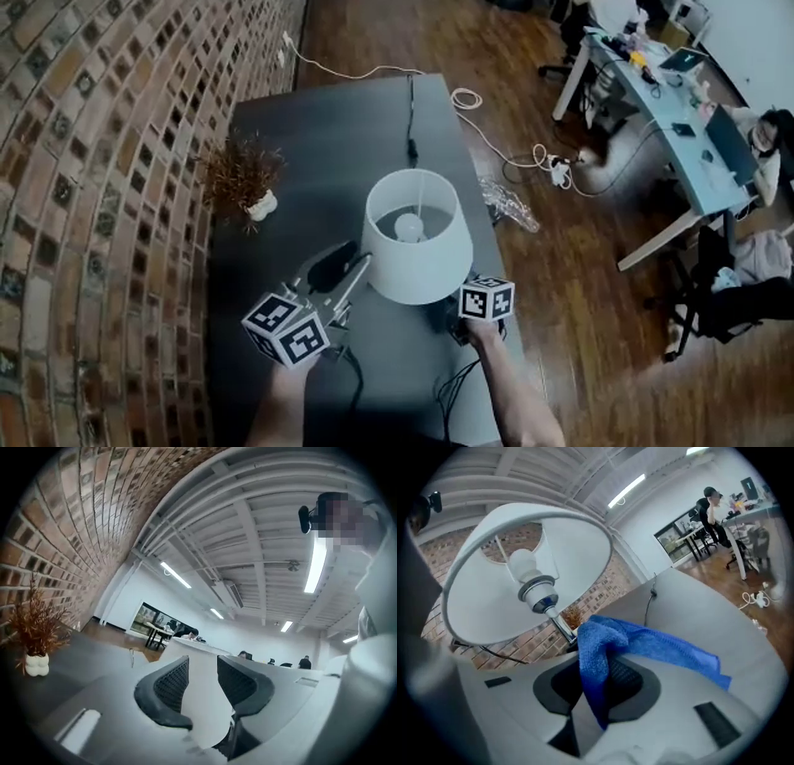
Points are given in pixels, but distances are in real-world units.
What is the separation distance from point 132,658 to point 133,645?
2392 millimetres

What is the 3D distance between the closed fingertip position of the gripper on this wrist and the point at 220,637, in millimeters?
5177

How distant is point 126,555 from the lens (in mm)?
2064

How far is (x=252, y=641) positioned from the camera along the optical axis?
4097 millimetres

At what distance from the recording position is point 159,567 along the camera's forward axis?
9.714 feet

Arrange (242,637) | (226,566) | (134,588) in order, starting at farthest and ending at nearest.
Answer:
(242,637) > (134,588) > (226,566)

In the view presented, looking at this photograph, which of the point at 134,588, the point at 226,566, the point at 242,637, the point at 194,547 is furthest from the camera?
the point at 242,637

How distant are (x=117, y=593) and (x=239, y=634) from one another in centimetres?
549.4

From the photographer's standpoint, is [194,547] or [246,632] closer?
[194,547]

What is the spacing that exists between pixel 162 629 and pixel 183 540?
2832 millimetres

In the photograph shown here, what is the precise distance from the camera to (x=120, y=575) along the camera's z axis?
251.4 cm

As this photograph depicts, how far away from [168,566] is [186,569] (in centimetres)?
87.3

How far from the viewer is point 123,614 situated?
277.4 cm

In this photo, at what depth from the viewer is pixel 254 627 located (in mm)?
4363

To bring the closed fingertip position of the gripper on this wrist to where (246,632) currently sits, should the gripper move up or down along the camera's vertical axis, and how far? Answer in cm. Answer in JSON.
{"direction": "down", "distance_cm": 126.5}

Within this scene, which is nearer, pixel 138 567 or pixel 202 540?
pixel 202 540

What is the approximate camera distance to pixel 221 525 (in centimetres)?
144.9

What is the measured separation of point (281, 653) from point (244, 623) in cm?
233.8

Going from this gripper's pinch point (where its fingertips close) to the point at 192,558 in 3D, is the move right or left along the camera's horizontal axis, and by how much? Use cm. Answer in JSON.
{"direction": "left", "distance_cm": 25.6}

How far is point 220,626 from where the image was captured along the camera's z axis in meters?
5.319

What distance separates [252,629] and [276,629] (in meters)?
1.216

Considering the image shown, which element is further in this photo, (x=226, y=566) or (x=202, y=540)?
(x=226, y=566)

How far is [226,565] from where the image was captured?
1.901m

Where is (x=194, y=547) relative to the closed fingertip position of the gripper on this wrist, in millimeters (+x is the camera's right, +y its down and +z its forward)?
(-165, -1405, 1787)

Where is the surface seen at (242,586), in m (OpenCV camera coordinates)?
(1.345, -0.677, 2.863)

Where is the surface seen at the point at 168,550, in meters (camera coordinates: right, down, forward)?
(-1.021, -1.780, 2.546)

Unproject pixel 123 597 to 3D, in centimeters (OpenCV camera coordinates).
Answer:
(-271.3, -35.5, 268.4)
